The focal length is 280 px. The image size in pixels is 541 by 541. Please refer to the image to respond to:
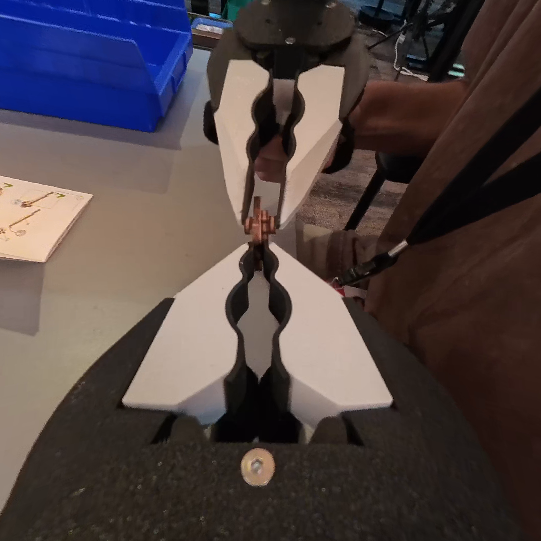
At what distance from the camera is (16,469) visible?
0.161m

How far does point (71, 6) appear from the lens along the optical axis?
40.2cm

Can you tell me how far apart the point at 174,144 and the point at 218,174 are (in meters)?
0.079

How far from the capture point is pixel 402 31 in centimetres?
244.8

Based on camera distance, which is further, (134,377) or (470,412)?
(470,412)

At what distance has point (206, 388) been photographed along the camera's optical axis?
0.066 metres

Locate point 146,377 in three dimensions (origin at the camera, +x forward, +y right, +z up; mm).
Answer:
(68, -31, -27)

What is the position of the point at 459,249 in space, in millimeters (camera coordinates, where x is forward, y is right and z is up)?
(182, 121, 13)

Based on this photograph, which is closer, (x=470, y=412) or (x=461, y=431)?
(x=461, y=431)

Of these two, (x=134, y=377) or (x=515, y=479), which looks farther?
(x=515, y=479)

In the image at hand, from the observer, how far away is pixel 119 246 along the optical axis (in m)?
0.260

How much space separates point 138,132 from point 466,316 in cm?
40.3

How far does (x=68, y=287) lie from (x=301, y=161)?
21.8 cm

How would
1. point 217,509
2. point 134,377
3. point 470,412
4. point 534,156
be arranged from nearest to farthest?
point 217,509 < point 134,377 < point 534,156 < point 470,412

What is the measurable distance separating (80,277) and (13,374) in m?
0.084

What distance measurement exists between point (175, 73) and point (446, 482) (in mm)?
468

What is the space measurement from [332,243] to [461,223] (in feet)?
0.709

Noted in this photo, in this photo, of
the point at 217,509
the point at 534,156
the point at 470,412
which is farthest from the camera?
the point at 470,412

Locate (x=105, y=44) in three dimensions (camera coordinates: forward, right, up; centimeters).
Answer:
(27.4, -16.4, 22.3)

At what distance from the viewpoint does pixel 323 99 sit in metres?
0.151

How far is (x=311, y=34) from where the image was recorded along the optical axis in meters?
0.165

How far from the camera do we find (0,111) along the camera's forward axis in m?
0.337

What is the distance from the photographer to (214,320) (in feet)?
0.283
